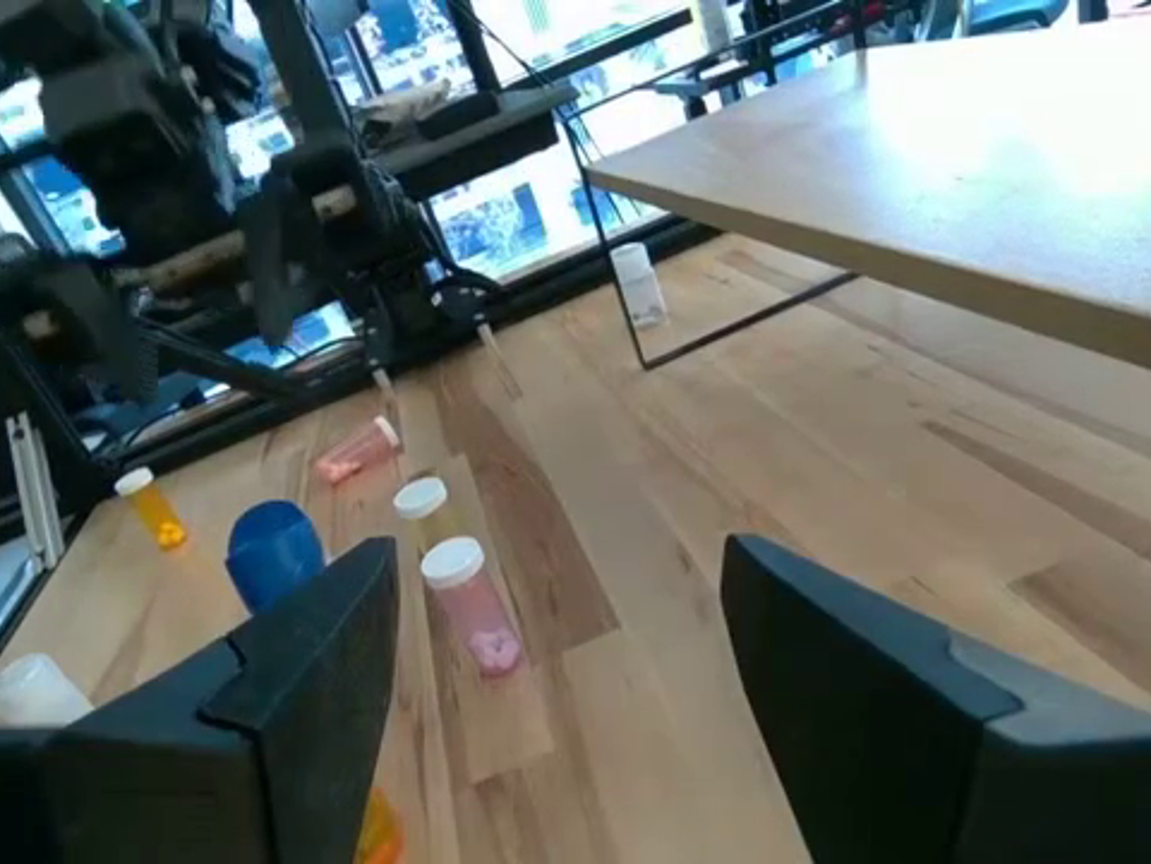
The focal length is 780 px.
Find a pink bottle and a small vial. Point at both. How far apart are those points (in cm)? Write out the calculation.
Pink bottle: pixel (454, 572), depth: about 31.9 cm
Small vial: pixel (135, 488), depth: about 57.6 cm
Offset in the image plane: about 25.3 cm
Depth offset = 57.6 - 31.9 = 25.7 cm
Straight-line distance = sqrt(offset in the image plane^2 + depth offset^2) = sqrt(25.3^2 + 25.7^2) = 36.1 cm
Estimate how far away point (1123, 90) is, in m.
0.259
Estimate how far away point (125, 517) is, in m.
0.687
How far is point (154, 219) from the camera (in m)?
0.341
